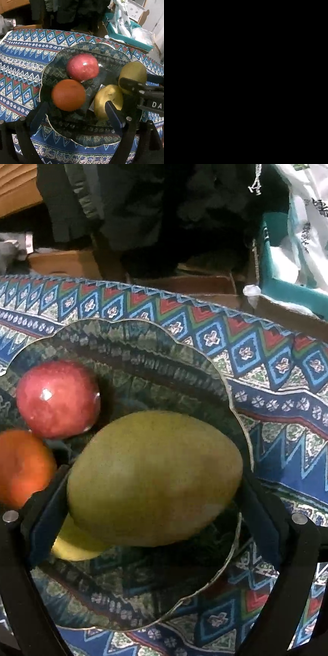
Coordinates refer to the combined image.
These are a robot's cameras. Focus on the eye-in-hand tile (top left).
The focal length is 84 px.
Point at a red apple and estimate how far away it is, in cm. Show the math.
Position in the image: (82, 67)
Edges: (67, 71), (98, 63)
Apparent span = √((98 − 67)² + (71 − 63)²) = 32 px
Physical span ≈ 6.8 cm
Distance from the camera = focal length × physical span ÷ apparent span = 84 × 6.8 ÷ 32 = 17.8 cm
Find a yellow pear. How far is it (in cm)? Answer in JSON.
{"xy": [102, 102], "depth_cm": 14.1}
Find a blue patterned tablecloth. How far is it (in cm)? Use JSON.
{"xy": [12, 70], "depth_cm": 20.9}
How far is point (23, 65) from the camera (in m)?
0.223
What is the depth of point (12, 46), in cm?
24.1
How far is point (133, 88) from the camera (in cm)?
10.0
